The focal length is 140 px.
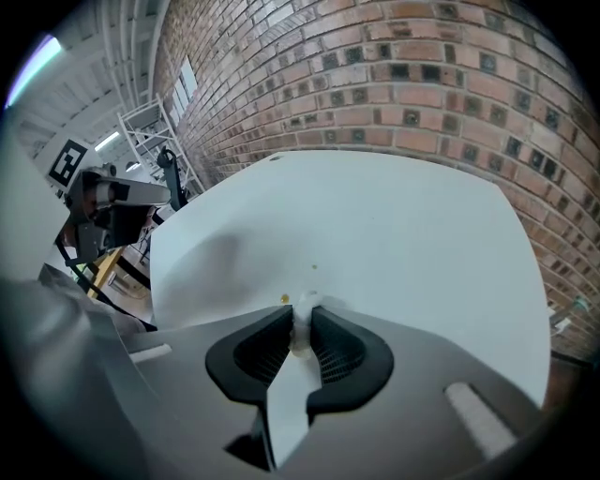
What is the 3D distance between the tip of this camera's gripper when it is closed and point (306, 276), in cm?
3.6

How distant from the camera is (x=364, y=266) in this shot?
0.426 ft

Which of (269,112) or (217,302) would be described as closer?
(217,302)

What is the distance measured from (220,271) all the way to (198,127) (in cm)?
148.0

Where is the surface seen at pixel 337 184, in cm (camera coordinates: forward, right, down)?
(25.6, 6.9, -9.9)

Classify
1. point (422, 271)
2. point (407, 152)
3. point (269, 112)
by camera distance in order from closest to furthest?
point (422, 271) < point (407, 152) < point (269, 112)

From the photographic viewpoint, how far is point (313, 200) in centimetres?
23.1

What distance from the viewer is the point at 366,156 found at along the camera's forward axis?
34.9cm

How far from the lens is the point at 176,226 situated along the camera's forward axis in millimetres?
297

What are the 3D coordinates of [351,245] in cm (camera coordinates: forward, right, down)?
(15.1, 5.6, 1.0)

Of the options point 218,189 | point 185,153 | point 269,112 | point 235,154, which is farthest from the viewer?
point 185,153

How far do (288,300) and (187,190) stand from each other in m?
3.54

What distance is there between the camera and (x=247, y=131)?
2.074 ft

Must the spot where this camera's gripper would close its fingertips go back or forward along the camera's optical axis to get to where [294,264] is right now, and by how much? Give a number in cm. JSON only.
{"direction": "forward", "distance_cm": 4.3}

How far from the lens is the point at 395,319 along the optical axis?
0.09m

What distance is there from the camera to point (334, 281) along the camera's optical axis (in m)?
0.13

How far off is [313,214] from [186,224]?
309 millimetres

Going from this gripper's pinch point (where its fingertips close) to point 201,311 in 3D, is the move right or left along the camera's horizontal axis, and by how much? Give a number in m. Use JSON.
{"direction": "left", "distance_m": 0.105}

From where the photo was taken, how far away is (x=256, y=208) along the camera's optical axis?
252mm

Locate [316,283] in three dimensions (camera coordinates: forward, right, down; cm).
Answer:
(12.9, 1.5, 4.5)

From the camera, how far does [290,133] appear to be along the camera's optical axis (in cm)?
50.5

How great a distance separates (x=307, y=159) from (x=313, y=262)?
368mm

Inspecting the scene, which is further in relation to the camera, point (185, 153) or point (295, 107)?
point (185, 153)

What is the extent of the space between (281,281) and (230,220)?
171 mm

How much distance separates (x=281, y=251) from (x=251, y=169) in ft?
1.42

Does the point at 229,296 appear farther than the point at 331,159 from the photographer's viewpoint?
No

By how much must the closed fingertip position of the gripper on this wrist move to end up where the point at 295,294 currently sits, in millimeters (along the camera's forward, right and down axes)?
(19, 2, 1)
